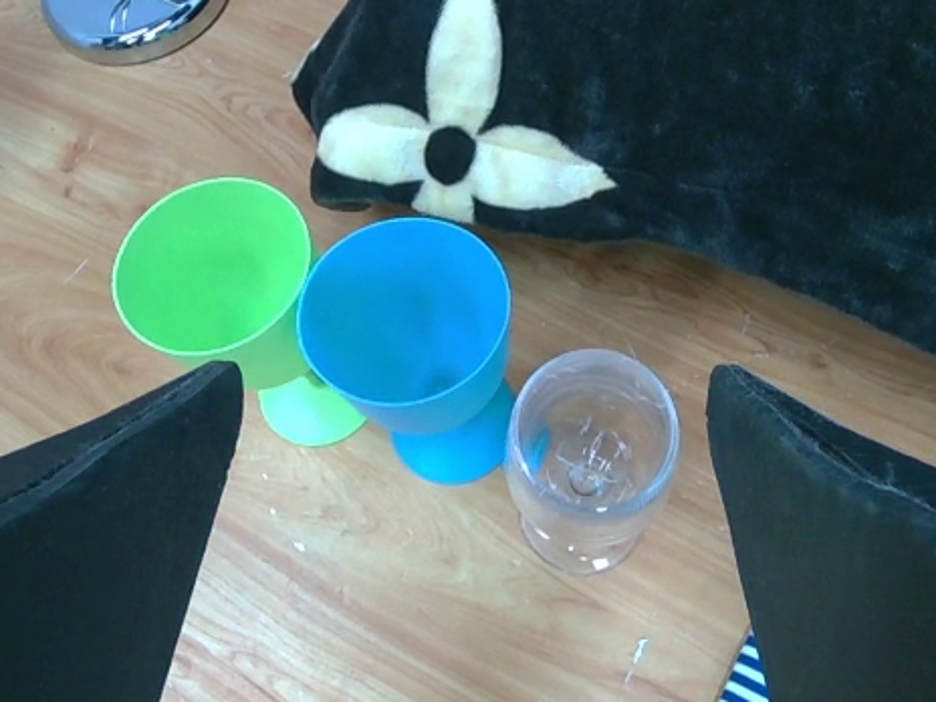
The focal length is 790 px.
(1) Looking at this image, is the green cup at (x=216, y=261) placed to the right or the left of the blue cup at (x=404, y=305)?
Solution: left
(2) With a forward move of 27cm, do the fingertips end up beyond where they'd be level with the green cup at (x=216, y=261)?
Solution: yep
